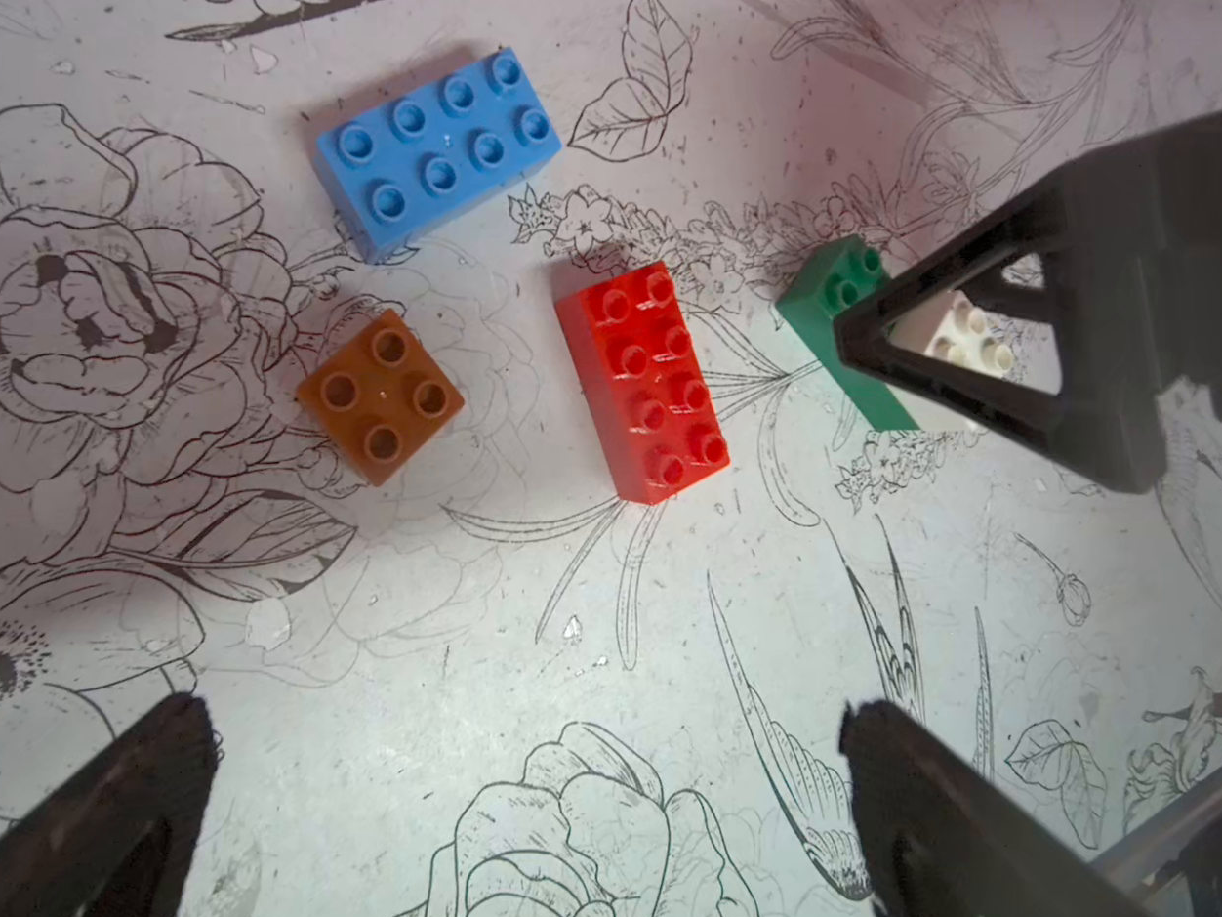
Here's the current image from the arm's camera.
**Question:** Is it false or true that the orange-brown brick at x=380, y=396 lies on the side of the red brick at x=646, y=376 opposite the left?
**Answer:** false

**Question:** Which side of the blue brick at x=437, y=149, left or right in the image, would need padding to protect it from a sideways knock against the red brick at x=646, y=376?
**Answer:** right

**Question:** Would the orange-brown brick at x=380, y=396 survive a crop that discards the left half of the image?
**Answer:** no

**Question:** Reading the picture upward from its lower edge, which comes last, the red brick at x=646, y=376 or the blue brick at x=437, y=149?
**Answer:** the blue brick

